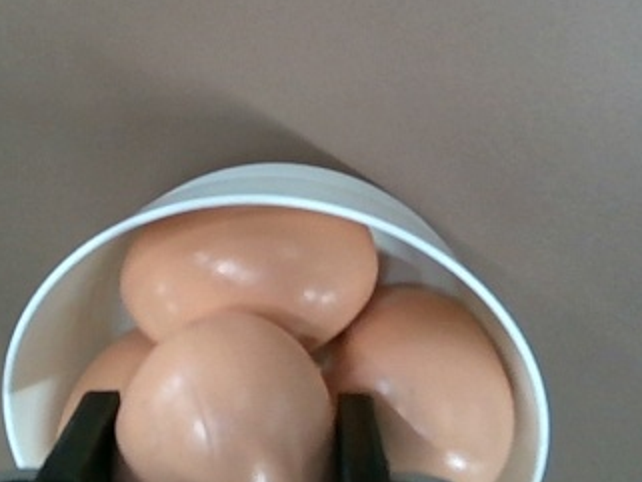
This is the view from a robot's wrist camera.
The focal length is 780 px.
I need to know: is the top egg at (223, 451) nearer the camera than pixel (469, 19) is? Write 1 for yes and 0 for no. 1
does pixel (101, 461) exceed 10 centimetres in distance from the camera
Write 1 for yes and 0 for no. 1
So how far away from us is pixel (279, 177) in this picture? 17.6 centimetres.
Looking at this photo, what's the depth of pixel (351, 37)? 17.6 centimetres.
the depth at pixel (621, 85)? 18.0 centimetres.
Estimate the camera's range to pixel (63, 311). 17.6 centimetres.
